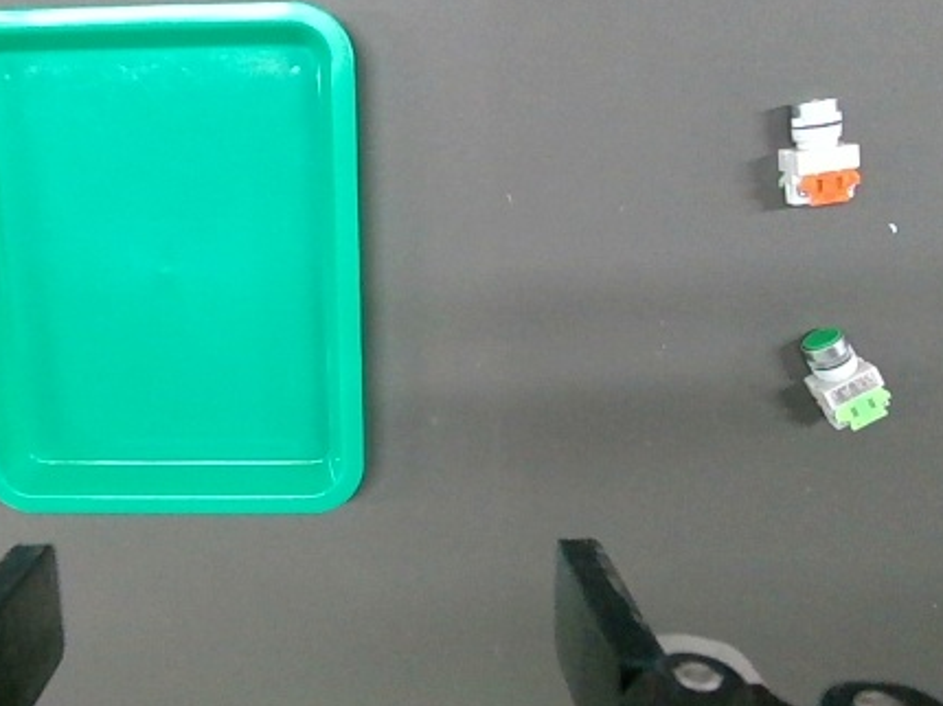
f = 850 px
Input: Please tell me how far I should go up or down in the end effector's frame to center on the empty green tray @ (x=145, y=257). (Unit: centimeters) Use a full sentence.
Output: The end-effector-frame vertical offset from the gripper line to the empty green tray @ (x=145, y=257) comes out to 4.0cm up.
Input: How far left or right should I steer the arm to line up with the empty green tray @ (x=145, y=257) in centimeters? Use a full sentence.
Output: The off-center distance of the empty green tray @ (x=145, y=257) from the gripper centerline is 13.6cm to the left.
Input: Measured only along the gripper's pointing direction, how far away from the fingertips is the empty green tray @ (x=145, y=257) in centimeters? Use a full sentence.
Output: The forward offset of the empty green tray @ (x=145, y=257) from the gripper's fingertips along the approach axis is 40.7cm.
